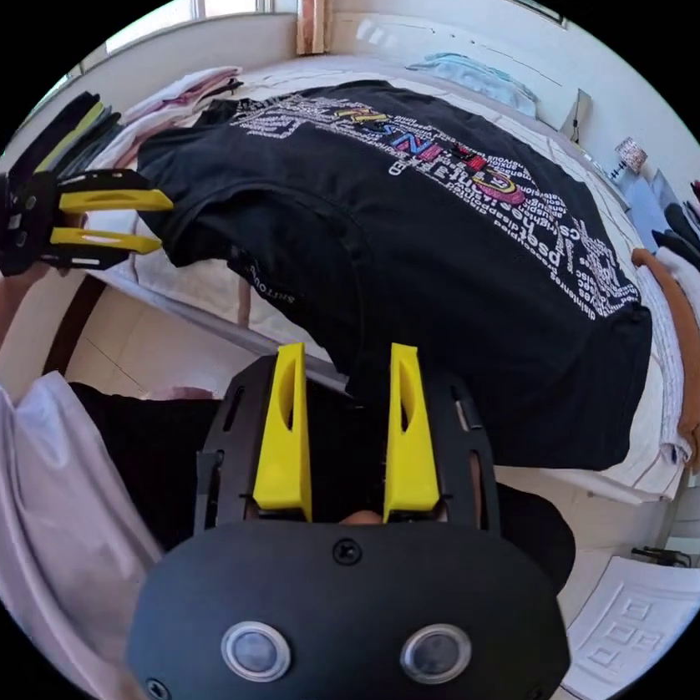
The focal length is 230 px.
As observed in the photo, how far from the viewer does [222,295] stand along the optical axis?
8.21 inches

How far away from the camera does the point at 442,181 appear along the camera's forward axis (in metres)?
0.20

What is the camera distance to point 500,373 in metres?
0.16

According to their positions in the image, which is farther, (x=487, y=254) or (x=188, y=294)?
(x=188, y=294)

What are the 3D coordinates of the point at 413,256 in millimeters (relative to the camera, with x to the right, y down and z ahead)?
(48, -72, 169)

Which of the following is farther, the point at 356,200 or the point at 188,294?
the point at 188,294

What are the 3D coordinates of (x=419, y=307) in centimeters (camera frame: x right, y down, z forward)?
(5.1, -3.2, 16.9)

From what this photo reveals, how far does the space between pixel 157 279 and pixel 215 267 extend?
0.11 meters

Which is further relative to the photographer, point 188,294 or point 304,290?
point 188,294

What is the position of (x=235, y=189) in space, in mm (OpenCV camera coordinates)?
(-102, -147, 171)

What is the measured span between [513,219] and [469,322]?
0.461ft

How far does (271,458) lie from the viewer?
0.216 ft

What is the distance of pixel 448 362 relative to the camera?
0.17 metres

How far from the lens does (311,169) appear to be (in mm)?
189

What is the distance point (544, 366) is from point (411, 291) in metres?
0.13

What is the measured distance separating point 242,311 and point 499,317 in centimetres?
22.6

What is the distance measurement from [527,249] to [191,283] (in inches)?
13.20

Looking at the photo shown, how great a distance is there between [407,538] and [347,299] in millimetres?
159

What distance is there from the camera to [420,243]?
171 mm

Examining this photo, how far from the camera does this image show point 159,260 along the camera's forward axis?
0.681 feet

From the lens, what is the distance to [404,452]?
6.8 cm
